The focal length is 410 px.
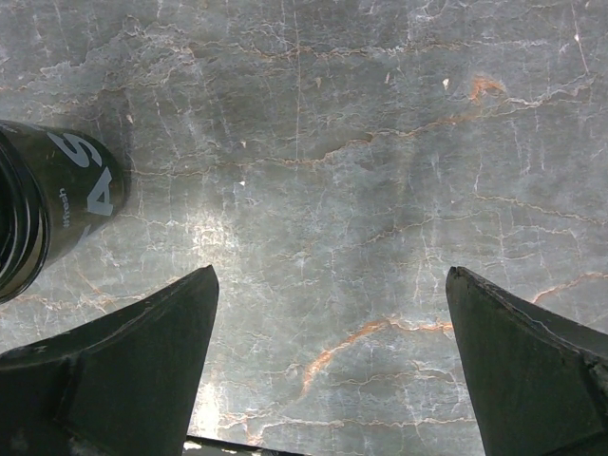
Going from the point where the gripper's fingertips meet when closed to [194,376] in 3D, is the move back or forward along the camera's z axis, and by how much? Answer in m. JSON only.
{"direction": "back", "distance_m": 0.022}

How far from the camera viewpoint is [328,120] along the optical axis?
0.24 m

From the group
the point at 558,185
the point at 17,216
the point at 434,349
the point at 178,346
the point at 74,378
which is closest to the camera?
the point at 74,378

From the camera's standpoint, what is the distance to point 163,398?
105 mm

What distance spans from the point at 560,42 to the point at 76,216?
271 millimetres

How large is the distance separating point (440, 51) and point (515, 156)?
7.4 cm

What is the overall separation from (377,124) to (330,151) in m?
0.03

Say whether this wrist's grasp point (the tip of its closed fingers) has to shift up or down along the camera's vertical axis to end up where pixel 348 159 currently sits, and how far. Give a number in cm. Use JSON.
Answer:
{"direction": "up", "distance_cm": 5.9}

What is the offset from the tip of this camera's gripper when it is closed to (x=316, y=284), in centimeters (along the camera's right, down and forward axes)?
(-0.1, 1.9, 11.8)

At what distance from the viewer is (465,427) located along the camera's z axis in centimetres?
27.5

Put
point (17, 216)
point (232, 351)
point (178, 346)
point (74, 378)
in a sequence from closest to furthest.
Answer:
1. point (74, 378)
2. point (178, 346)
3. point (17, 216)
4. point (232, 351)

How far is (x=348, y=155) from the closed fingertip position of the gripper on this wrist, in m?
0.12

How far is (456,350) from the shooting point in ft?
0.86

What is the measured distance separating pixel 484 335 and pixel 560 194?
168 millimetres

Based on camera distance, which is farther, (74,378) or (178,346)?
(178,346)

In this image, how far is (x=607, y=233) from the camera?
232mm

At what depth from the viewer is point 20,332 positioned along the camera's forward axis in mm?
311

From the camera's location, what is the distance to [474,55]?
0.728 ft

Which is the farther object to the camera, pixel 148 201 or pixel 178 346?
pixel 148 201

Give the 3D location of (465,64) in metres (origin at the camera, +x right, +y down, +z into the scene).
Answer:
(0.091, -0.092, 0.224)

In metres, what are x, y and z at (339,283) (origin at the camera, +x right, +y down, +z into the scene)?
(0.024, 0.036, 0.265)

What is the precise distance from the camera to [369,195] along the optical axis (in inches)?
9.81

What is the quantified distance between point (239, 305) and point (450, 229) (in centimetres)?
14.6

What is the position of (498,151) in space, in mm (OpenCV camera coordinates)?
(114, -45, 232)

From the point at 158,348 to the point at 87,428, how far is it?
0.03m

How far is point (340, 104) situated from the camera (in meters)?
0.24

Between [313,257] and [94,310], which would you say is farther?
[94,310]
